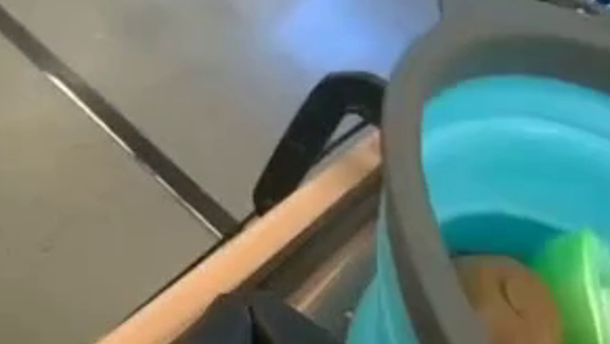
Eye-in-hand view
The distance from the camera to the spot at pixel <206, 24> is 211cm.
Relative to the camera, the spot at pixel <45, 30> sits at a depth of 178cm.
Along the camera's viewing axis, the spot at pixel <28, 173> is 142cm out.
